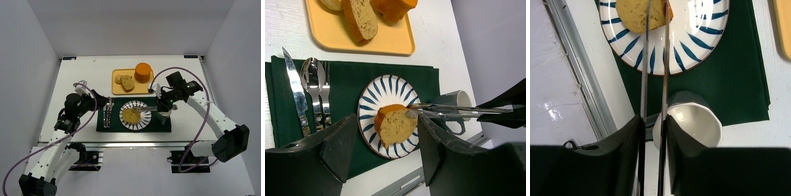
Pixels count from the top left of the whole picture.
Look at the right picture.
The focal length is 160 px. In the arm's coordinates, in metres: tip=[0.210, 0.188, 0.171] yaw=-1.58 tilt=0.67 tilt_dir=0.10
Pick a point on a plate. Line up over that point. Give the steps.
Plate: at (701, 36)
Going straight down, the gripper lands at: (663, 92)
Offset right in the image ≈ 0.060 m
Offset up in the image ≈ 0.093 m
Image right, in the arm's axes = (cos(yaw), sin(yaw)) = (cos(-1.58), sin(-1.58)) = (-0.009, -1.000)
Image up, in the arm's axes = (-sin(yaw), cos(yaw)) = (1.000, -0.009)
Move = offset right · image right + offset up · image up = 0.060 · (-0.009, -1.000) + 0.093 · (1.000, -0.009) = (0.092, -0.061) m
New position = tip + move = (0.210, 0.188) + (0.092, -0.061) = (0.302, 0.127) m
Distance to move = √(0.092² + (-0.061)²) = 0.110 m
Lined up to begin with (within 0.02 m)? 0.110 ≥ 0.02, so no
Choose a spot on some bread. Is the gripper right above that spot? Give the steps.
Bread: at (634, 14)
Going straight down, the gripper lands at: (663, 92)
Offset right in the image ≈ -0.045 m
Offset up in the image ≈ 0.122 m
Image right, in the arm's axes = (cos(yaw), sin(yaw)) = (cos(-1.58), sin(-1.58)) = (-0.009, -1.000)
Image up, in the arm's axes = (-sin(yaw), cos(yaw)) = (1.000, -0.009)
Move = offset right · image right + offset up · image up = -0.045 · (-0.009, -1.000) + 0.122 · (1.000, -0.009) = (0.122, 0.044) m
New position = tip + move = (0.210, 0.188) + (0.122, 0.044) = (0.332, 0.232) m
Distance to move = √(0.122² + 0.044²) = 0.130 m
Lined up (within 0.02 m)? 0.130 ≥ 0.02, so no
